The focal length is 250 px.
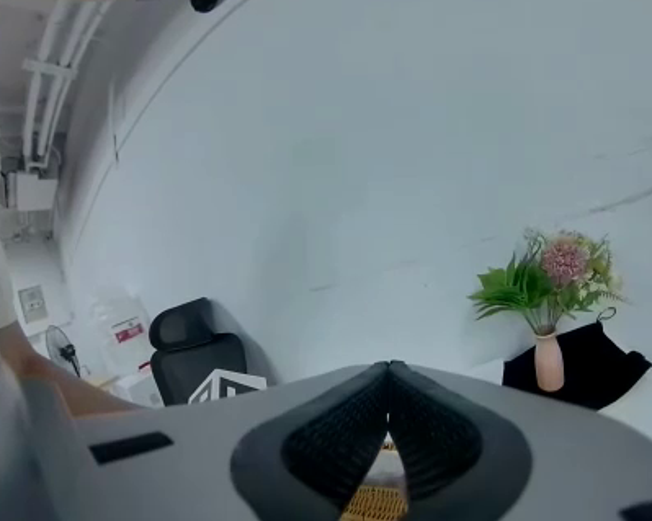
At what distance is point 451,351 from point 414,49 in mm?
739

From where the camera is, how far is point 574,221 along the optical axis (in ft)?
1.108

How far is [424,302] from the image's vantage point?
1.793 ft

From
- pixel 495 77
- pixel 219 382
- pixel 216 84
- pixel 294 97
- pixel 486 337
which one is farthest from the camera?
pixel 216 84

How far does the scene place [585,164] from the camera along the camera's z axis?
300 millimetres

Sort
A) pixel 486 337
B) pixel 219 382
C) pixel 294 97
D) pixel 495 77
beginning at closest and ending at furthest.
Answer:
1. pixel 219 382
2. pixel 495 77
3. pixel 486 337
4. pixel 294 97

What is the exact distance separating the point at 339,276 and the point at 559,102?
667mm

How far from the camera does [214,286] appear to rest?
0.921 m

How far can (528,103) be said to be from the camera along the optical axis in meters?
0.336

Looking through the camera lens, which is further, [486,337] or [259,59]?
[259,59]

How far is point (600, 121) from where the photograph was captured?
0.845 ft

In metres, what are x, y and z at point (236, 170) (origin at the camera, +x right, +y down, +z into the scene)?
(-0.293, -0.276, 0.765)

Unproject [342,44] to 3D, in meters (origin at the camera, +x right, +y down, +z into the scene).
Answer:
(0.010, -0.556, 0.514)

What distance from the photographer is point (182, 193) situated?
93.9 cm

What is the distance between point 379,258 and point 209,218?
0.625 m

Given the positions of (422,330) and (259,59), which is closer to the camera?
(422,330)

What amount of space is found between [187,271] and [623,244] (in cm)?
138.7

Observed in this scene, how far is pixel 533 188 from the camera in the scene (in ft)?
1.224

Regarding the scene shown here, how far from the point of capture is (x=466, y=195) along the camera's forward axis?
45.0cm

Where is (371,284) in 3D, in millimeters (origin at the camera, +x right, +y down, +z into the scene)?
(111, 62, 606)

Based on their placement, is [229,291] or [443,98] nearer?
[443,98]

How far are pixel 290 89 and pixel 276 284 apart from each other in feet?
1.854

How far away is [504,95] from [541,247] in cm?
33.8
